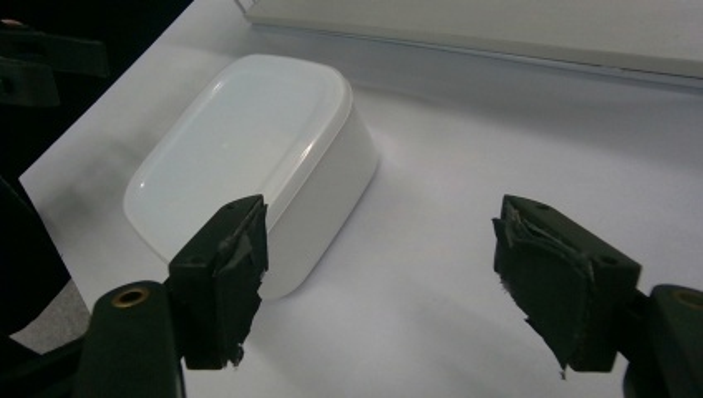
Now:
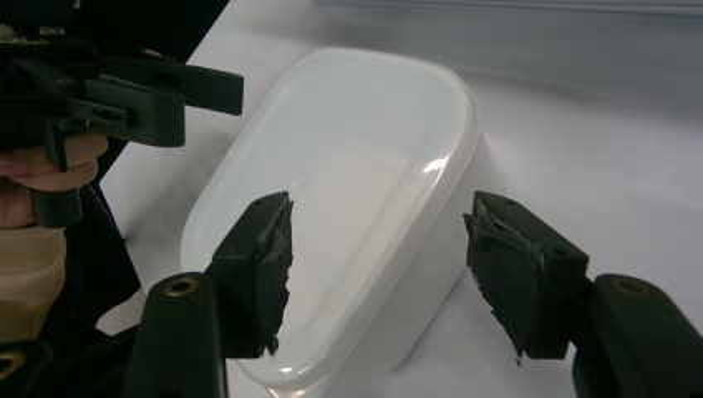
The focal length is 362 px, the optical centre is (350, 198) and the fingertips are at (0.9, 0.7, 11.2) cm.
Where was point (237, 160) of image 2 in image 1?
[178, 130]
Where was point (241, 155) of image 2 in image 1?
[181, 126]
